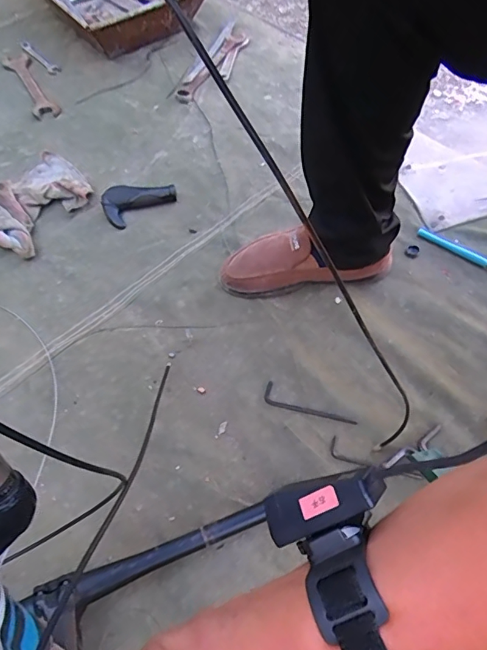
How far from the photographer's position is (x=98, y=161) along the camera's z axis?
90.1 cm

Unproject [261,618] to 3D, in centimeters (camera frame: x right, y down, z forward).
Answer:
(1.0, 15.9, 24.3)

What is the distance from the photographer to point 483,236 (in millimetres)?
738

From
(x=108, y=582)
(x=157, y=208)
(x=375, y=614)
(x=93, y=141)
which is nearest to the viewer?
(x=375, y=614)

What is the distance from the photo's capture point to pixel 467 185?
0.805 metres

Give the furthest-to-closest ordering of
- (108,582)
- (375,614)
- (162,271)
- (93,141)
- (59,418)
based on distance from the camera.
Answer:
1. (93,141)
2. (162,271)
3. (59,418)
4. (108,582)
5. (375,614)

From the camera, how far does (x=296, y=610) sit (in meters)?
0.239

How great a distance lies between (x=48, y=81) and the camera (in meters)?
1.018

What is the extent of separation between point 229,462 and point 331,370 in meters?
0.183

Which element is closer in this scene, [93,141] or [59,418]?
[59,418]

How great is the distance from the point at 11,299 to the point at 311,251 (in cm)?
46.8

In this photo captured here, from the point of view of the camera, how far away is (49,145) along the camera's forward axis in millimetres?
927

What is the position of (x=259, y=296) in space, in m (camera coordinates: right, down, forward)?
(0.025, -0.041, 0.705)

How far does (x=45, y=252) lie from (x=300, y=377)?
18.50 inches

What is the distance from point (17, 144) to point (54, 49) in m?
0.312

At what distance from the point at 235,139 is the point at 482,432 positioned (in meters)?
0.670

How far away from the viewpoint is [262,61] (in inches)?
41.05

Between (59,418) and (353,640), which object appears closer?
(353,640)

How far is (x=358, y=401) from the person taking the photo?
1.965 feet

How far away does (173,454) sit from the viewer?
0.582m

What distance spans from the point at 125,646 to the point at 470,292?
63.9 centimetres

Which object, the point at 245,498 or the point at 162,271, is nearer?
the point at 245,498

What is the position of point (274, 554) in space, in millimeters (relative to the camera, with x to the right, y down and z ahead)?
(36, 259, 511)
